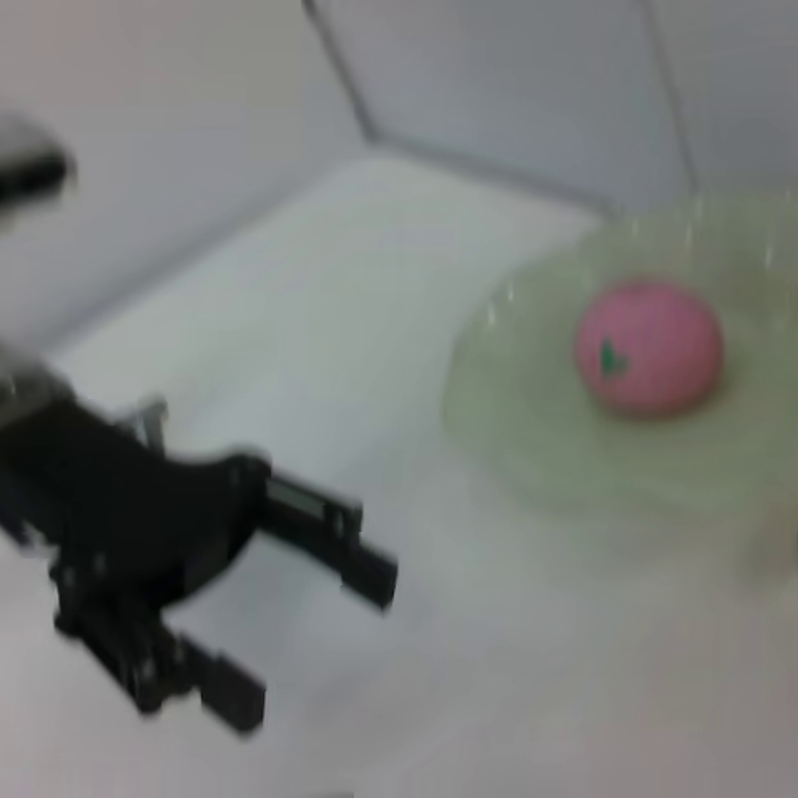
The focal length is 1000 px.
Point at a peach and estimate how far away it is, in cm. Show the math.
Location: (647, 346)
Edges: (574, 349), (724, 349)
Size in the image = 724 − 574 = 150 px
Physical size ≈ 6.7 cm
Distance from the camera = focal length × physical size / size in the image = 1000 × 6.7 / 150 = 44.7 cm
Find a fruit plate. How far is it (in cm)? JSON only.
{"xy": [753, 458], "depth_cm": 44.2}
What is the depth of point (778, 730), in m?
0.352
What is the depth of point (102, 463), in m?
0.375
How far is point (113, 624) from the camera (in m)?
0.330
